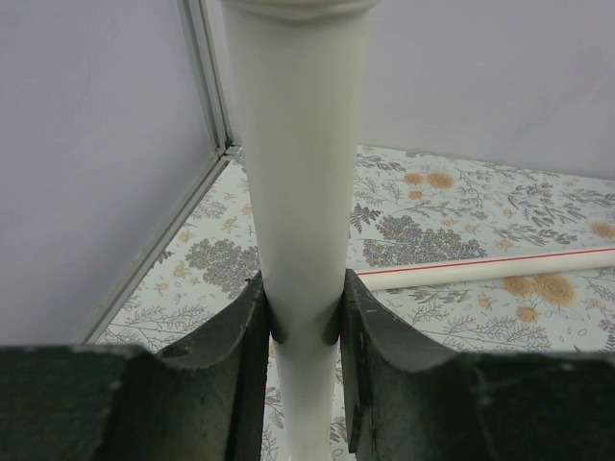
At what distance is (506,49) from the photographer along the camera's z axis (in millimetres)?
494

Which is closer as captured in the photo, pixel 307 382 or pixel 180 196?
pixel 307 382

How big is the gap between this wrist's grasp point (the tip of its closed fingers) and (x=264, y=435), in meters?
0.246

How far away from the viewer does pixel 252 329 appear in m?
0.092

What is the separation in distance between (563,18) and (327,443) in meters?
0.543

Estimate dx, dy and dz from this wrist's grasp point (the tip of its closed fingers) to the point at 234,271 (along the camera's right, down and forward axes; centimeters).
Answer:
(-9.3, 2.9, 31.1)

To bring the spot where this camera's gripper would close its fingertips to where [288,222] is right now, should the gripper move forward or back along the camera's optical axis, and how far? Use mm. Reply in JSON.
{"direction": "back", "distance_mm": 65}

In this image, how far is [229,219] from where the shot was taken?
0.524m

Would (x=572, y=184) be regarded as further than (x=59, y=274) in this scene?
Yes

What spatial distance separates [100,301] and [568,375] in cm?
54.3

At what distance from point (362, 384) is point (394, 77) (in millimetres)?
551

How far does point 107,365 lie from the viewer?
0.108ft

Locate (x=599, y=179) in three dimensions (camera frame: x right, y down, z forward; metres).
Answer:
(0.438, -0.080, 0.571)

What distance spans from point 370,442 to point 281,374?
0.238 ft

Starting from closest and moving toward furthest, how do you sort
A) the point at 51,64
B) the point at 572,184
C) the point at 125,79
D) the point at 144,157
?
the point at 51,64 → the point at 125,79 → the point at 144,157 → the point at 572,184

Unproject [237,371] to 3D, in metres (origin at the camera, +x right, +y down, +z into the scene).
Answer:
(-0.014, 0.026, 0.070)

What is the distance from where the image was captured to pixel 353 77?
0.216 feet

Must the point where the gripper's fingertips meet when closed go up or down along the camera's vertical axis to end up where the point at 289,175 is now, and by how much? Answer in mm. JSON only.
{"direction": "up", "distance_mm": 31}

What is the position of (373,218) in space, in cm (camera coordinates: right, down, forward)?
(8.3, -1.8, 52.0)

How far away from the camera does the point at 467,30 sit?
1.609 feet

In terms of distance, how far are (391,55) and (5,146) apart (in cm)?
47.2

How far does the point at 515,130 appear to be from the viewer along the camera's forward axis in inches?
22.15

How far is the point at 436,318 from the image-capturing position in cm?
40.9

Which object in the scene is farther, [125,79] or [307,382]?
[125,79]

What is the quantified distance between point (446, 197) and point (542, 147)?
0.576 feet

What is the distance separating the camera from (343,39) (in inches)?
2.36

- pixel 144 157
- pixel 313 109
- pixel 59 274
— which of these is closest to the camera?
pixel 313 109
